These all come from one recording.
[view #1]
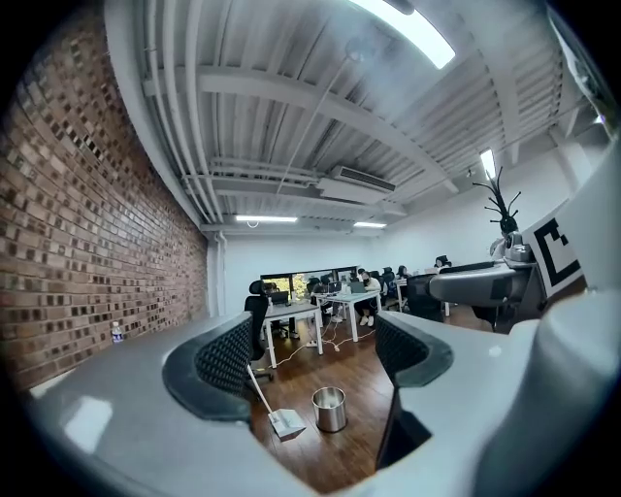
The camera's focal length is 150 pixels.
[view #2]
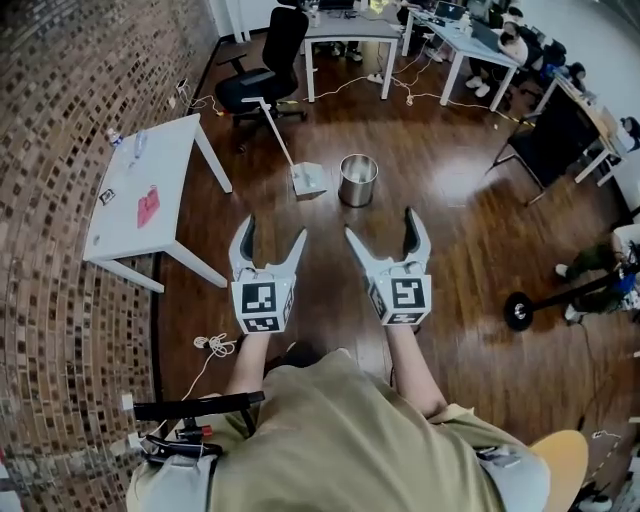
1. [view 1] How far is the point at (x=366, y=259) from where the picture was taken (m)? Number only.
5.55
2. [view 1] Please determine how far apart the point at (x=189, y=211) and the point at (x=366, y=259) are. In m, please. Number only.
5.62
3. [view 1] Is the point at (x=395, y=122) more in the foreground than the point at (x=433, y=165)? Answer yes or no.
Yes
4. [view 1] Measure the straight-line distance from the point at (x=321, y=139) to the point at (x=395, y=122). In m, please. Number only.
1.02
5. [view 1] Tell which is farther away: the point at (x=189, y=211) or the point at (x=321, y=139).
point at (x=189, y=211)
